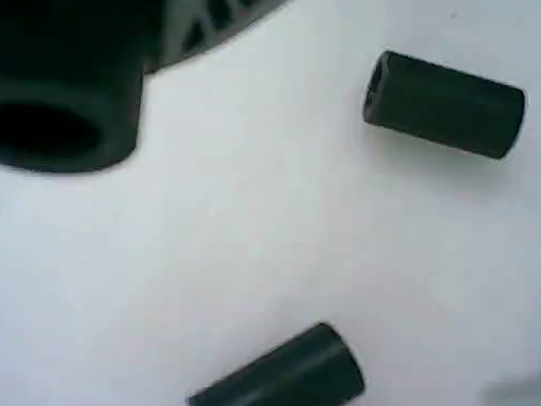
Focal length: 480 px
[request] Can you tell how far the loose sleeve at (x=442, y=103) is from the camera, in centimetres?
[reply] The loose sleeve at (x=442, y=103) sits about 22.0 centimetres away.
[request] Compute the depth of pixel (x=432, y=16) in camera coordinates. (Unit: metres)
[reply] The camera is 0.252 metres from pixel (x=432, y=16).
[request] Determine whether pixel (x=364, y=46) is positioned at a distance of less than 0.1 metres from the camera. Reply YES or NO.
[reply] NO
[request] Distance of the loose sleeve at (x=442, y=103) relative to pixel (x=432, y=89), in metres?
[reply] 0.008 metres
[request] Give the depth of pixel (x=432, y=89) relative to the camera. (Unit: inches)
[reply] 8.6 inches from the camera.
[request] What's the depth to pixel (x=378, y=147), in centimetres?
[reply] About 25.9 centimetres from the camera.
